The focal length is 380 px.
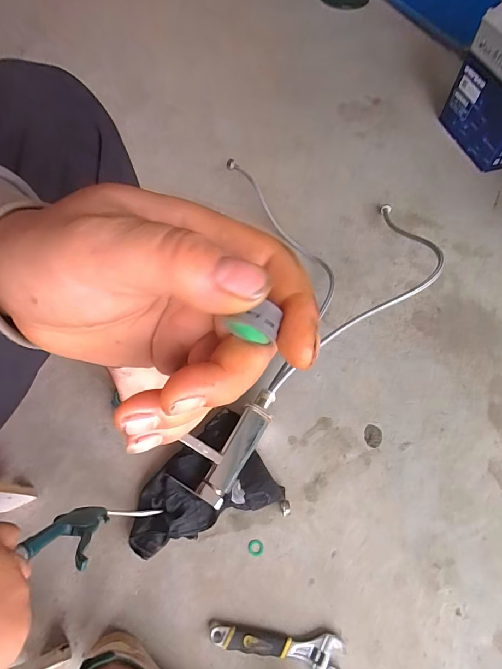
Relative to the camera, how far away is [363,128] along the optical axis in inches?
44.43

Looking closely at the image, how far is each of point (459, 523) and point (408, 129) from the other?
1067 mm

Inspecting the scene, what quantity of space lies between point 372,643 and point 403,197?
0.969 metres

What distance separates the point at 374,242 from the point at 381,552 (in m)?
0.676

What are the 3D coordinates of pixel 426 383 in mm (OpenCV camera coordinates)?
(348, 100, 729)

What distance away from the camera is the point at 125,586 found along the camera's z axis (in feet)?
1.827

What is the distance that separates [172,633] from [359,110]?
1.379m

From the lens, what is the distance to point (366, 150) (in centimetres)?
108.7

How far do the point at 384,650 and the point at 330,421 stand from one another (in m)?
0.347

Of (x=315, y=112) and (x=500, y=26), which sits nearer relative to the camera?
(x=500, y=26)

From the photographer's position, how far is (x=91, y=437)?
671 millimetres

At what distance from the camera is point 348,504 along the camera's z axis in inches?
23.99

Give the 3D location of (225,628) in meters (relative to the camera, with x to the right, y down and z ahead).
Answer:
(-0.037, 0.430, 0.517)

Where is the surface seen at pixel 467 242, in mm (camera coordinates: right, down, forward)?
(530, -219, 926)

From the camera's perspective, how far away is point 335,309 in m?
0.818

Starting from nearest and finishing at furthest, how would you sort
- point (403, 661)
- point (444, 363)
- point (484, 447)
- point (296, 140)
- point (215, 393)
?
point (215, 393)
point (403, 661)
point (484, 447)
point (444, 363)
point (296, 140)

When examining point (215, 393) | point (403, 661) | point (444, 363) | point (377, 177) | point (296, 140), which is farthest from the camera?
point (296, 140)

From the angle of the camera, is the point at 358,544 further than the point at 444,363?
No

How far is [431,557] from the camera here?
22.57 inches

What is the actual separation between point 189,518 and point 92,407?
0.280m

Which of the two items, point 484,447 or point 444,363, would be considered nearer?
point 484,447

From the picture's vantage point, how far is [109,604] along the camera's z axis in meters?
0.544

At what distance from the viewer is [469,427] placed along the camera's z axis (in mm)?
681
